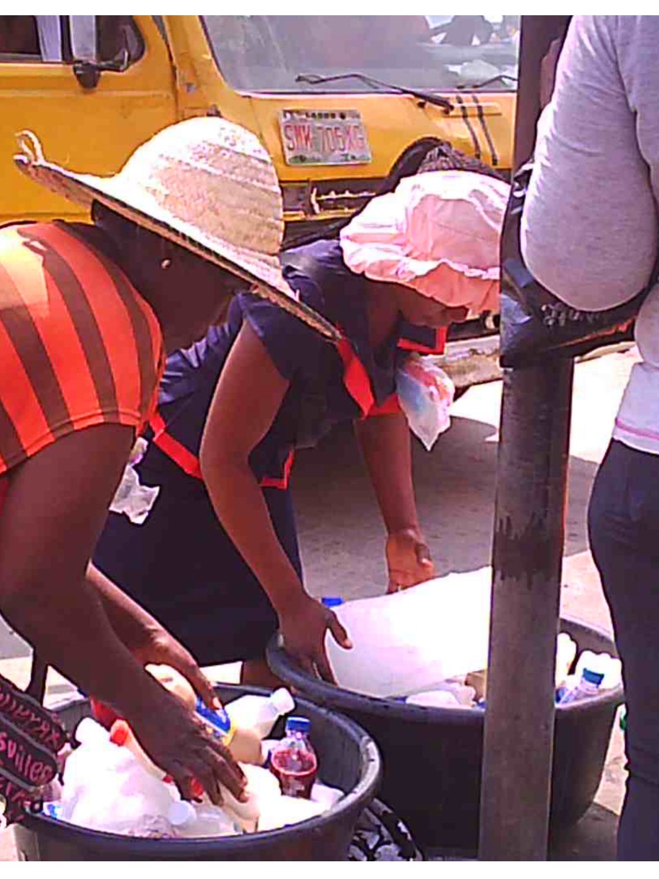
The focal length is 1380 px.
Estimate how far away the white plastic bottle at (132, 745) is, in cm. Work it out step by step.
Edges: (116, 720), (165, 781)
Physical span ≈ 12.8 cm
Apparent span = √((165 − 116)² + (781 − 720)²) = 78 px
Distance from the camera = focal length × physical span / apparent span = 1380 × 12.8 / 78 = 226.5 cm
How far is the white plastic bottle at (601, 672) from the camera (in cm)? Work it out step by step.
Edges: (575, 669), (620, 669)
Physical span ≈ 9.4 cm
Apparent span = 620 − 575 = 45 px
Distance from the camera = focal length × physical span / apparent span = 1380 × 9.4 / 45 = 288.3 cm
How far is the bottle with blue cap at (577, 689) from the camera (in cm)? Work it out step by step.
Edges: (556, 692), (604, 678)
Physical span ≈ 10.2 cm
Apparent span = √((604 − 556)² + (692 − 678)²) = 50 px
Distance from the camera = focal length × physical span / apparent span = 1380 × 10.2 / 50 = 281.5 cm
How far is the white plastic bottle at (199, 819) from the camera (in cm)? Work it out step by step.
Edges: (168, 819), (233, 819)
Physical span ≈ 10.1 cm
Apparent span = 233 − 168 = 65 px
Distance from the camera = focal length × physical span / apparent span = 1380 × 10.1 / 65 = 214.4 cm
